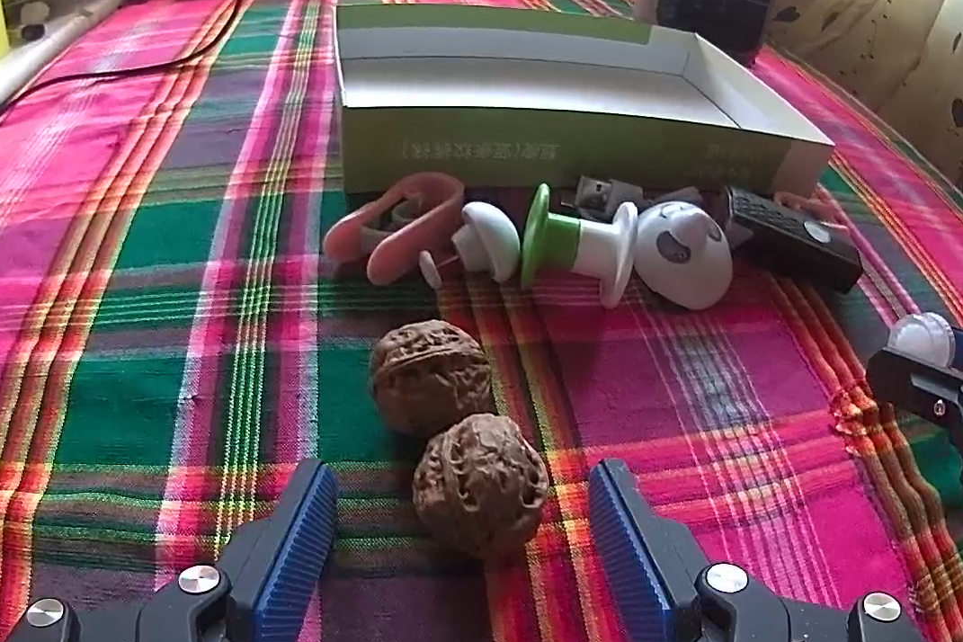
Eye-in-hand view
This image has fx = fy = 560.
### Tell me the coordinates of the pink clip in the camera's frame of reference, where the axes are x right, y down, z forward, in cm.
(-1.1, -4.3, 18.5)

